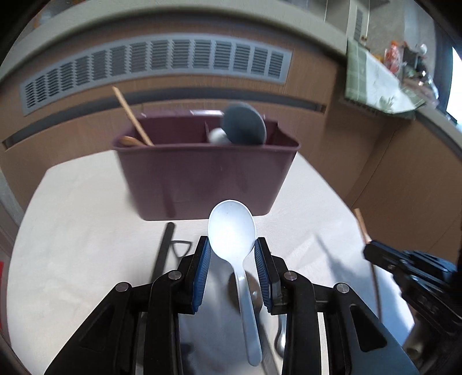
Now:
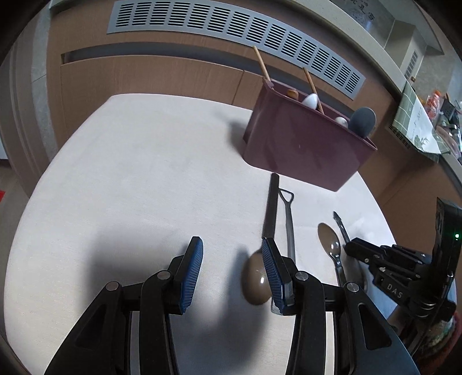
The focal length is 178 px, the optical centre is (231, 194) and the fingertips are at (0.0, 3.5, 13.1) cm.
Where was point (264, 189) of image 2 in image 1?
[153, 249]
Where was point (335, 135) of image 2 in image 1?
[213, 158]
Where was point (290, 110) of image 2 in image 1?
[135, 159]
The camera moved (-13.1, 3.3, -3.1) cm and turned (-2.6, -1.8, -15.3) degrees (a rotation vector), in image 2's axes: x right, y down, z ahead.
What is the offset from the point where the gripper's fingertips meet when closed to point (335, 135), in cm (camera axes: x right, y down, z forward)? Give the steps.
In image 1: (213, 158)
Lens distortion: too large to triangulate
Depth by eye ≈ 18.4 cm
Right of the camera ≈ 12.8 cm
Down from the camera ≈ -7.3 cm
From the fingertips = (right, down, depth) − fingertips = (12.8, -7.3, 18.4) − (0.0, 3.5, 13.1) = (12.8, -10.8, 5.3) cm
Between the fingers? no
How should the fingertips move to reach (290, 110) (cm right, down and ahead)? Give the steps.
In image 1: (135, 159)
Lens distortion: too large to triangulate
Depth by eye ≈ 16.8 cm
Right of the camera ≈ 6.4 cm
Down from the camera ≈ -9.1 cm
From the fingertips = (right, down, depth) − fingertips = (6.4, -9.1, 16.8) − (0.0, 3.5, 13.1) = (6.4, -12.6, 3.7) cm
Between the fingers? no
